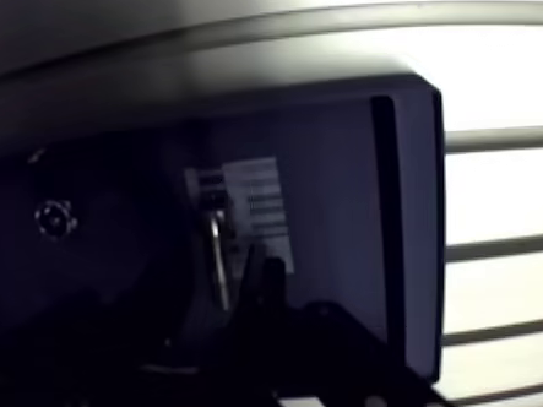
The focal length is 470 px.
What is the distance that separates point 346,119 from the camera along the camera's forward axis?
0.164 meters

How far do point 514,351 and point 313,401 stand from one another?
11.0 centimetres

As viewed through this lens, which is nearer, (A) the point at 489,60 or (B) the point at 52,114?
(A) the point at 489,60

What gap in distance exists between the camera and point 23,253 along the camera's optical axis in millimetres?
196

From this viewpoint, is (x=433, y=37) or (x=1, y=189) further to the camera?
(x=1, y=189)

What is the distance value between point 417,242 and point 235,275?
7.5cm

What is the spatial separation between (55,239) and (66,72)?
0.239 ft

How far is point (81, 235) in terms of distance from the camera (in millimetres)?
194

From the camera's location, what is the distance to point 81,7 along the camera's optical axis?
16.1 cm

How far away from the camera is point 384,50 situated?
16.0 centimetres

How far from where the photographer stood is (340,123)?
0.165 m

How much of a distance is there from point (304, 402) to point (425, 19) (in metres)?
0.195

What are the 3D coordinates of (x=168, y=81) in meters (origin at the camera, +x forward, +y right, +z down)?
(0.171, -0.039, -0.046)

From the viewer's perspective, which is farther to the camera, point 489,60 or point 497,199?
point 497,199

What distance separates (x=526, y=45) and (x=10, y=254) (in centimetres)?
24.0

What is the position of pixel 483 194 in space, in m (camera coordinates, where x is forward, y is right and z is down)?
(0.179, 0.087, -0.004)

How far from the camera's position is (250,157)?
0.173m

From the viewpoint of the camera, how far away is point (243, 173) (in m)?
0.176

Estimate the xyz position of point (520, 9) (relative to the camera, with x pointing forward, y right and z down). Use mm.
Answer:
(152, 94, -76)

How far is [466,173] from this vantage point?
6.93 inches

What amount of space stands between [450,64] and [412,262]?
7.5 centimetres
